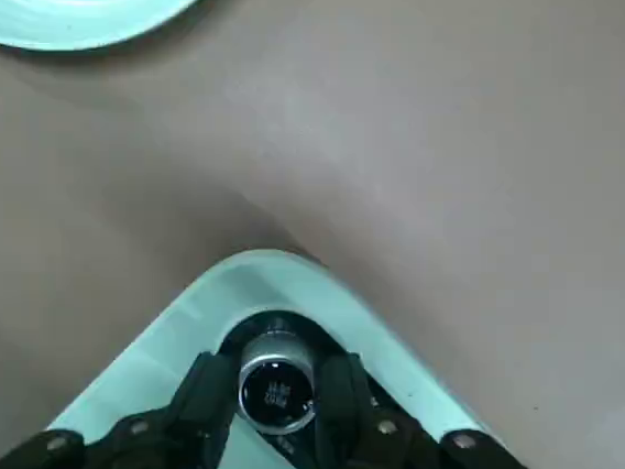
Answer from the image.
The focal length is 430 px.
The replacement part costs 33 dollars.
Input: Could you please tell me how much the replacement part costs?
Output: 33 dollars
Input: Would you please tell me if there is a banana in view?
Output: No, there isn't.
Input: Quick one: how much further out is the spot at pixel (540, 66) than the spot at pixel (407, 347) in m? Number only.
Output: 0.031
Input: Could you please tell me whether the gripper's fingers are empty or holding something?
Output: The gripper's fingers are closed around a round, silver-rimmed knob-like part.
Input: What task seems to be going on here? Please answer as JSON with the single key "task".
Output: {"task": "gripping or turning a round knob on a pale green object"}
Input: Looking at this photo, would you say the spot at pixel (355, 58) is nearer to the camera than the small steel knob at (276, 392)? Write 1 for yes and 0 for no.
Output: 0
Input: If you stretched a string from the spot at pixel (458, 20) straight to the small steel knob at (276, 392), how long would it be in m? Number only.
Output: 0.191
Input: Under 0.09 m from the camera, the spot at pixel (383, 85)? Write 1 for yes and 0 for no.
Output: 0
